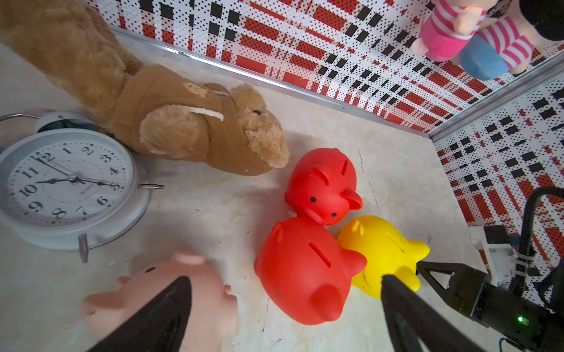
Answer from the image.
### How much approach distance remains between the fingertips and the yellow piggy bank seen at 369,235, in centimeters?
15.8 centimeters

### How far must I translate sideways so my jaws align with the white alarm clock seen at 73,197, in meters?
left 0.207 meters

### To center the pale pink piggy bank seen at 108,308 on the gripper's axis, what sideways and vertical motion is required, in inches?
left 5.0 inches; down 2.2 inches

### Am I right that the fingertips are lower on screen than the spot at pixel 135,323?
no

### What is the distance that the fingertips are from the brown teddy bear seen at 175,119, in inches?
6.0 inches

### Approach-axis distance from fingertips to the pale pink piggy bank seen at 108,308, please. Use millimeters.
24 millimeters

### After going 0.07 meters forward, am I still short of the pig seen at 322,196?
yes

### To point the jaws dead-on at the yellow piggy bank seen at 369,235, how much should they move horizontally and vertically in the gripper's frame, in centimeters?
right 12.3 centimeters; down 11.7 centimeters

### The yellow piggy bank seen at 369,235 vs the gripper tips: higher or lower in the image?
higher

